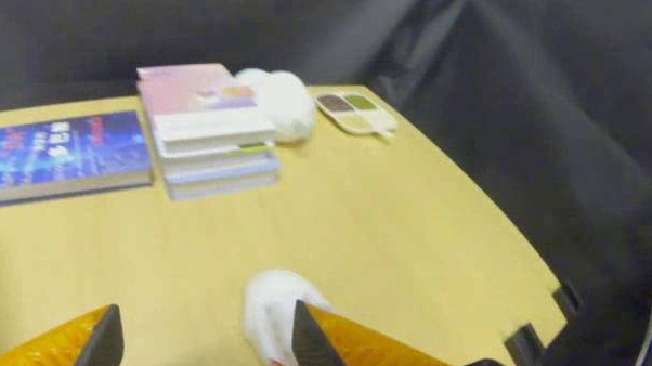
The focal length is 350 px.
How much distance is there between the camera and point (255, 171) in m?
0.495

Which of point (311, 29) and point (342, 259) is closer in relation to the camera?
point (342, 259)

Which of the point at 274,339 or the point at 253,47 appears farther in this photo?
the point at 253,47

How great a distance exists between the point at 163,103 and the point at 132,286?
301mm

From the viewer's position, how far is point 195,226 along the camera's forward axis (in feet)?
1.376

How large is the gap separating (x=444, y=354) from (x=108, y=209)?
47.3 centimetres

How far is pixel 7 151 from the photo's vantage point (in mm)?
356

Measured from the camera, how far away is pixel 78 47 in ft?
1.840

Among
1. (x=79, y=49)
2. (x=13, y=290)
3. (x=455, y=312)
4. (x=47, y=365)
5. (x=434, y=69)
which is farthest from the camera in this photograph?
(x=434, y=69)

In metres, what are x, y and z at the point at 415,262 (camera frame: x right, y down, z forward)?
(0.128, 0.121, 0.470)

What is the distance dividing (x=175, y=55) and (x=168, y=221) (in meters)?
0.497

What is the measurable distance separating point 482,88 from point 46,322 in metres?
1.204

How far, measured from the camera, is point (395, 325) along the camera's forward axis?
0.382 m

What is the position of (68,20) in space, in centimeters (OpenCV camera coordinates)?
(-48.9, -39.4, 50.8)

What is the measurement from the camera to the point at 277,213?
0.479 m

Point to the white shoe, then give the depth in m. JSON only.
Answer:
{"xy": [271, 316], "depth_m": 0.304}

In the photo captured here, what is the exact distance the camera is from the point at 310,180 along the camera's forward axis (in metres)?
0.556

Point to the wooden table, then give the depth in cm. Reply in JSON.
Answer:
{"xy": [379, 230], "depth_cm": 50.4}

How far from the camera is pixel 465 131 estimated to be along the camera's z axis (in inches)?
43.25
